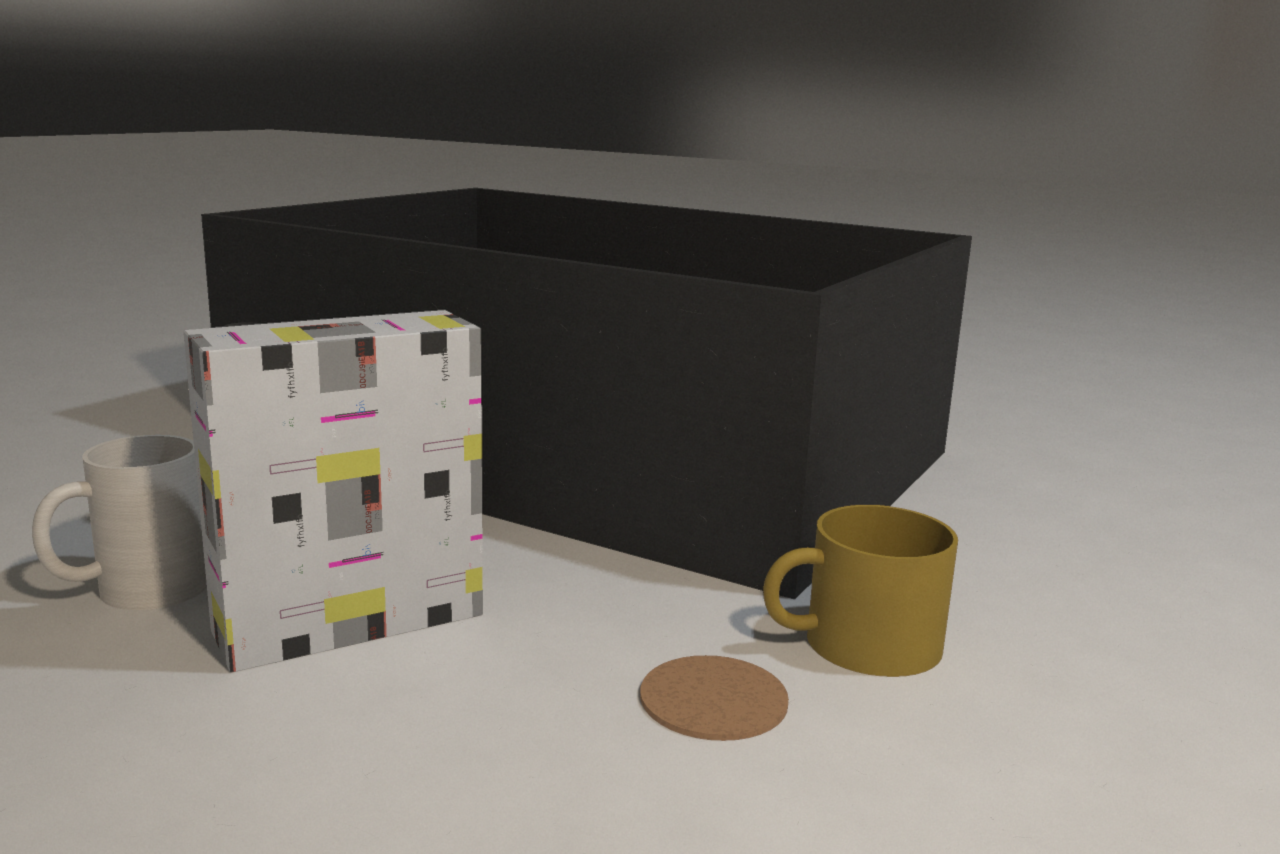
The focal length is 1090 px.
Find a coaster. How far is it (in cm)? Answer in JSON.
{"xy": [714, 697], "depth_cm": 64.3}
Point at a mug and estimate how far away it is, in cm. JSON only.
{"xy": [874, 591], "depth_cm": 66.6}
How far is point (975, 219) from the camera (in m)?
3.223
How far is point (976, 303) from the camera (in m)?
1.918
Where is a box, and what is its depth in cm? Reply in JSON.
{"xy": [337, 480], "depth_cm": 65.8}
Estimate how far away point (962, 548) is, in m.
0.878
